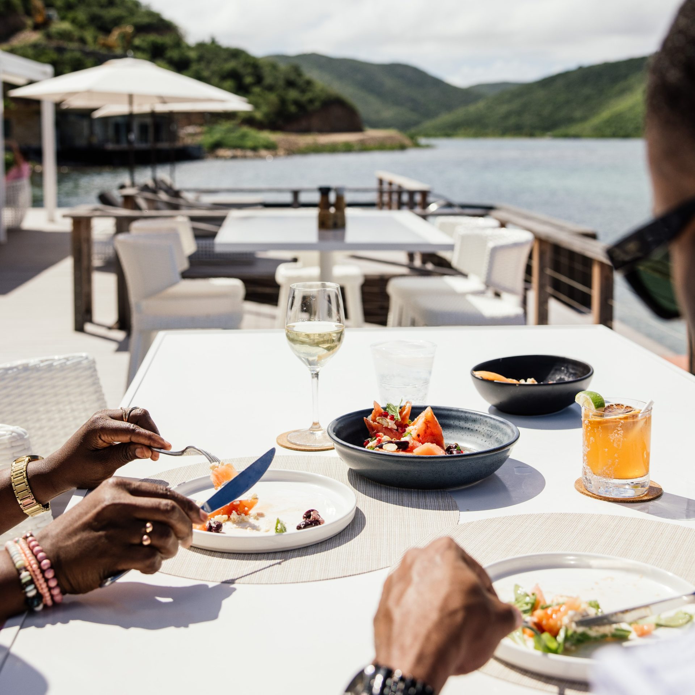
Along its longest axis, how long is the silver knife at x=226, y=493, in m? about 0.231 m
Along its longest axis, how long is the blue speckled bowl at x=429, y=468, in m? about 0.204 m
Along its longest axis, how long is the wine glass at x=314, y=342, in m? about 0.212 m
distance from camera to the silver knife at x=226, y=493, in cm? about 134.7 cm
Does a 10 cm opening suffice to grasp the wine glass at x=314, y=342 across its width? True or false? true
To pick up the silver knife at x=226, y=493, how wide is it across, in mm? about 19 mm
